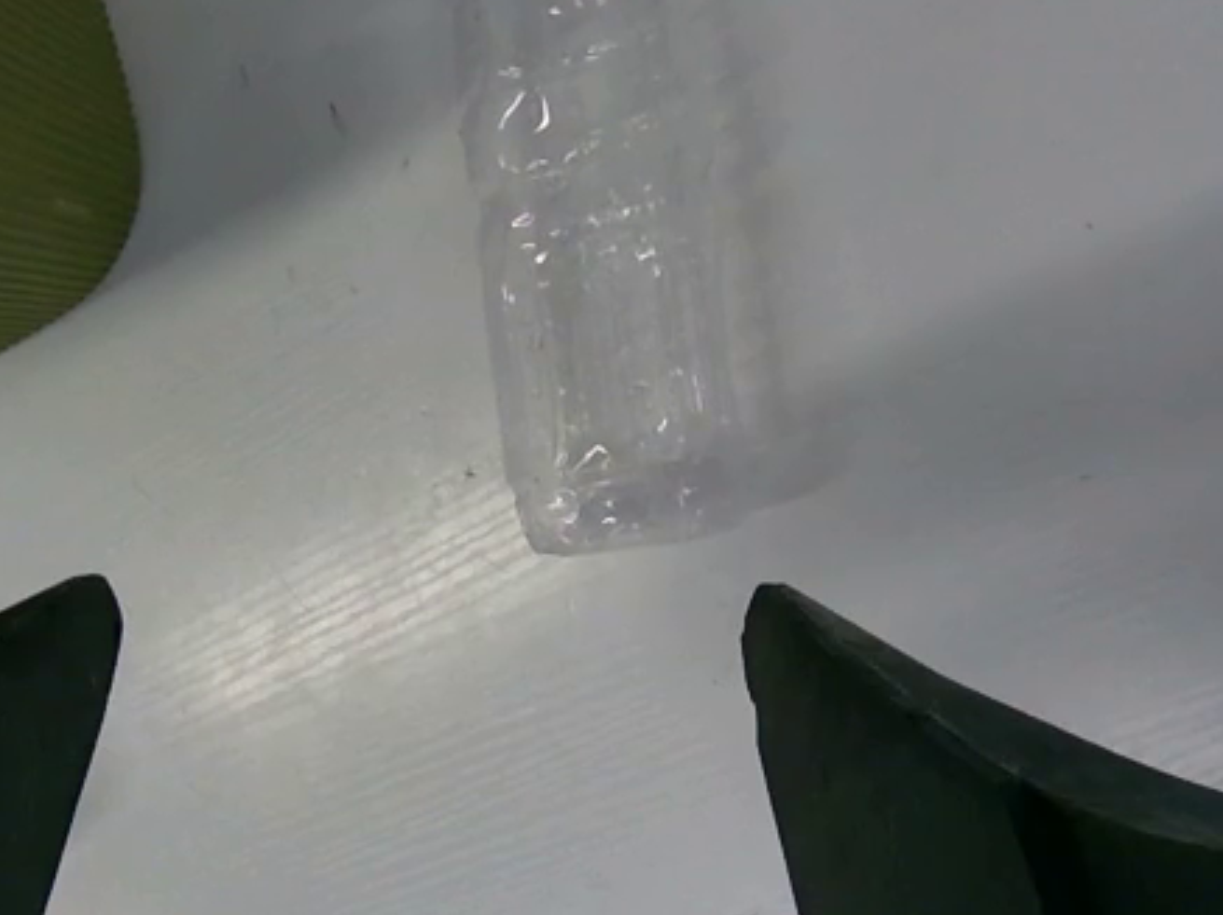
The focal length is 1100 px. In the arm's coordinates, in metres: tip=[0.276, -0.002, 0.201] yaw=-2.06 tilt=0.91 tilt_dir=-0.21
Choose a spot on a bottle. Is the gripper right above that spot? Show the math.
Bottle: pixel (614, 320)
Spot straight below the gripper: (660, 530)
Gap right in the picture ≈ -0.013 m
Gap up in the picture ≈ 0.062 m
Picture right, in the arm's axes = (cos(yaw), sin(yaw)) = (cos(-2.06), sin(-2.06)) = (-0.470, -0.883)
Picture up, in the arm's axes = (-sin(yaw), cos(yaw)) = (0.883, -0.470)
Move = gap right × picture right + gap up × picture up = -0.013 × (-0.470, -0.883) + 0.062 × (0.883, -0.470) = (0.061, -0.018) m
New position = tip + move = (0.276, -0.002) + (0.061, -0.018) = (0.337, -0.020) m
Distance to move = √(0.061² + (-0.018)²) = 0.064 m
Lined up (within 0.02 m)? 0.064 ≥ 0.02, so no
